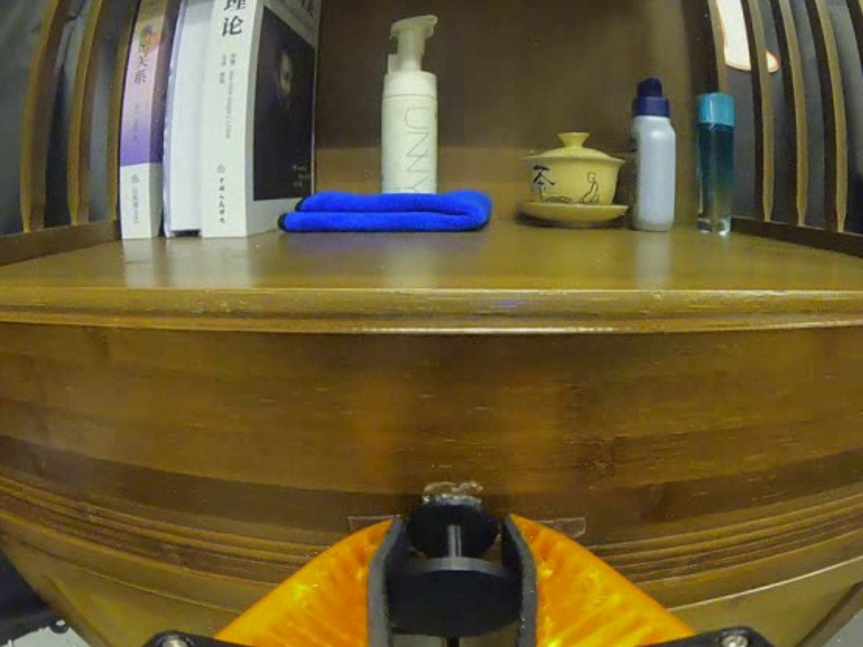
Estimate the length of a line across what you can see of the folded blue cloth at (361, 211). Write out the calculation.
Actual size ~ 14.2 cm
Edges: (287, 212), (491, 210)
Size in the image = sqrt((491 - 287)**2 + (212 - 210)**2) = 204 px
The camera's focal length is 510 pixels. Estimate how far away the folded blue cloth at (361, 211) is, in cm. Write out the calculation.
Depth = focal length * actual size / size in the image = 510 * 14.2 / 204 = 35.5 cm
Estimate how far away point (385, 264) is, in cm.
18.5
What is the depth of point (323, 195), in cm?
34.7
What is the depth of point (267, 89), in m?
0.321
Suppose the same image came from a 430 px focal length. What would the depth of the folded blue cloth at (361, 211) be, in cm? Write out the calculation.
Depth = focal length * actual size / size in the image = 430 * 14.2 / 204 = 29.9 cm
